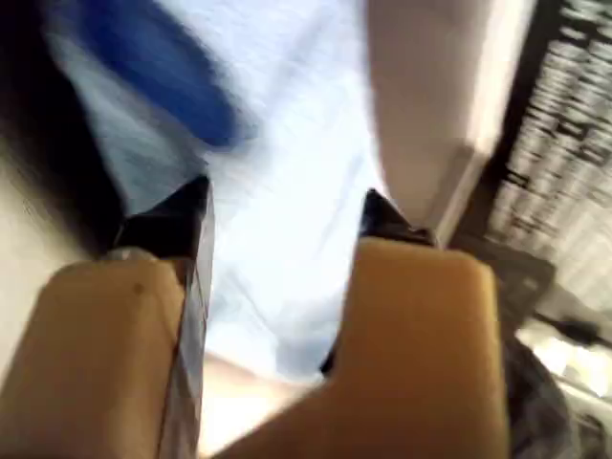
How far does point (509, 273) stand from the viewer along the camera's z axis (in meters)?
1.21

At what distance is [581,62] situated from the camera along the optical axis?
61.1 centimetres

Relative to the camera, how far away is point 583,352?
148.6 cm

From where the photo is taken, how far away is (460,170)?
71.1 cm

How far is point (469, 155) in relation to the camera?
2.338 ft
